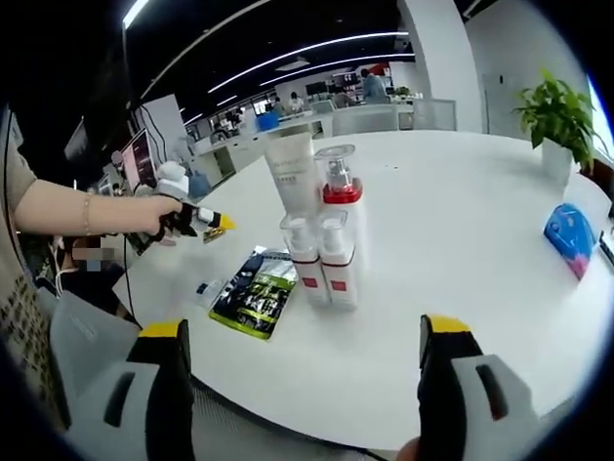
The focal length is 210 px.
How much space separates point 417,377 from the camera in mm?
136

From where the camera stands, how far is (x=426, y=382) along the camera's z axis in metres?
0.054

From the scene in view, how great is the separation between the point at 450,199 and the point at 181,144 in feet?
13.849

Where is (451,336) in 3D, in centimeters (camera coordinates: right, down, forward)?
(6.5, 4.8, 6.6)

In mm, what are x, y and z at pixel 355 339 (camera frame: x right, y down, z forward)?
(52, 116, 193)

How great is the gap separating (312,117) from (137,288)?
285.3 centimetres

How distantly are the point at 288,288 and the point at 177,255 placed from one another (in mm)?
345

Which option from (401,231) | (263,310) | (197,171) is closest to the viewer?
(263,310)

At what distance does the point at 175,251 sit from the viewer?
459 mm

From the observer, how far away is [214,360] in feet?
0.658

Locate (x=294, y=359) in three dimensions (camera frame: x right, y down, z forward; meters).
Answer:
(-0.013, 0.139, 0.189)

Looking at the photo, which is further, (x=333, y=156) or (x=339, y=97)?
(x=339, y=97)

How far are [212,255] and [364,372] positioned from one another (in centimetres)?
36.0

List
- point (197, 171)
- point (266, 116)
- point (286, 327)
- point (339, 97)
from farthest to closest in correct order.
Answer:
point (339, 97)
point (197, 171)
point (266, 116)
point (286, 327)

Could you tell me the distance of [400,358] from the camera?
0.159 metres

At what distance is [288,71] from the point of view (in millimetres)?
4314

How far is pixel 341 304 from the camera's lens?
217 mm

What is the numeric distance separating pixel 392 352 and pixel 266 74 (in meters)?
6.144

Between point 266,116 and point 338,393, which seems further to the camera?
point 266,116

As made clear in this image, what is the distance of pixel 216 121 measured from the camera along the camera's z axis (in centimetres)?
464.3

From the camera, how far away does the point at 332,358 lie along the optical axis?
18.1cm

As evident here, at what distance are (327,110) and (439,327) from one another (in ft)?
11.683

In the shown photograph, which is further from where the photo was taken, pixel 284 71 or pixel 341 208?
pixel 284 71
